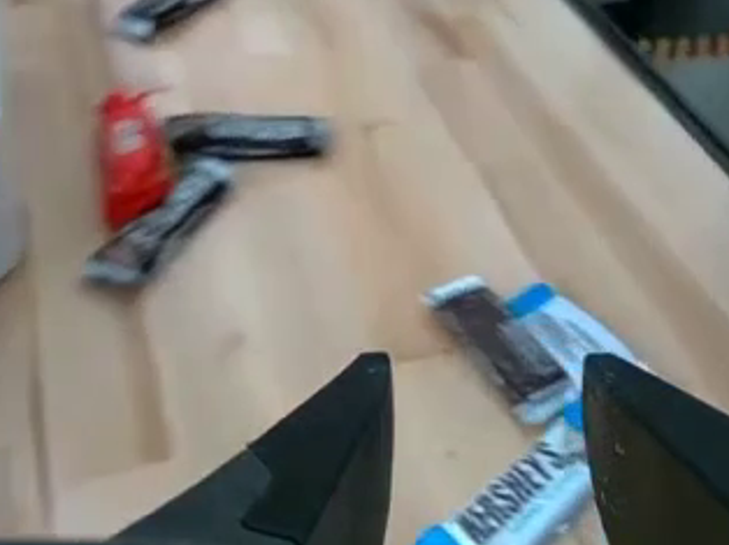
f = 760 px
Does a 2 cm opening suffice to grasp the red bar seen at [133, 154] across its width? no
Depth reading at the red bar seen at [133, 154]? 35.7 cm
